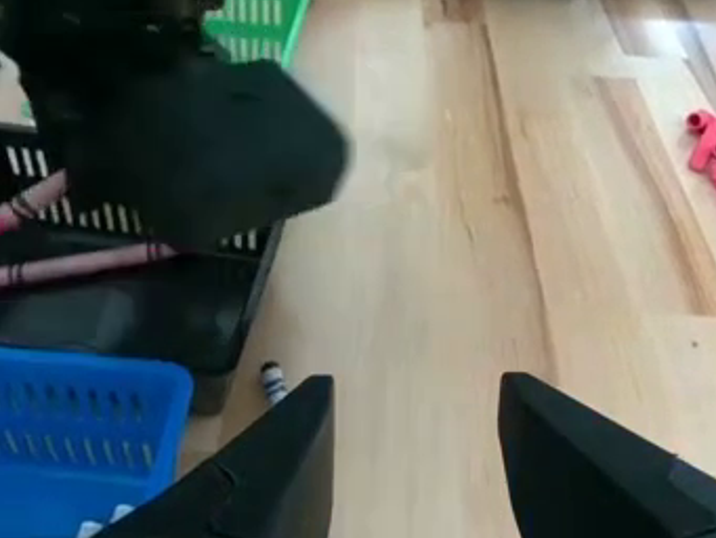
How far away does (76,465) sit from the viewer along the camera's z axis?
0.244m

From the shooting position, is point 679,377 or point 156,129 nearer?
point 156,129

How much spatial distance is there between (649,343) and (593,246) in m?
0.060

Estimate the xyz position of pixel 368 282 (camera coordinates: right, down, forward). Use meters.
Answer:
(0.005, 0.006, 0.319)

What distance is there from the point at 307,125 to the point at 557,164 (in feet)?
0.788

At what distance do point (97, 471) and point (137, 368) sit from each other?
0.188 ft

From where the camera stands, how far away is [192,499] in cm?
6.4

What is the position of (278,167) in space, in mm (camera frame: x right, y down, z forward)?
(-20, -25, 170)

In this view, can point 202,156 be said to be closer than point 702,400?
Yes

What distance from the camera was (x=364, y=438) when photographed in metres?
0.265

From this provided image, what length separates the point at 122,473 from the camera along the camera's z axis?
0.802 feet

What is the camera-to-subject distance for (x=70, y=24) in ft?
0.601

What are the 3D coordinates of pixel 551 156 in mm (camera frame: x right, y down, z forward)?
(111, -64, 390)

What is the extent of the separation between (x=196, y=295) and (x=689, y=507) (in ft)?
0.874

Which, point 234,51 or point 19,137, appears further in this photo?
point 234,51

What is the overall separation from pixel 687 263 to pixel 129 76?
0.279m

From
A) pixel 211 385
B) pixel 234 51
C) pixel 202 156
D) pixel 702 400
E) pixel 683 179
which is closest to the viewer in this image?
pixel 202 156

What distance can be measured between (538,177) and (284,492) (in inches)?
13.25

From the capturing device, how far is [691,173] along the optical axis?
1.265 ft

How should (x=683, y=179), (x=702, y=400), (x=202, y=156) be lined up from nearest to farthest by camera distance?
(x=202, y=156) → (x=702, y=400) → (x=683, y=179)

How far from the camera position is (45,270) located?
1.001 feet

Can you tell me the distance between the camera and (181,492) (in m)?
0.066

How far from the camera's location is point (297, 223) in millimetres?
343
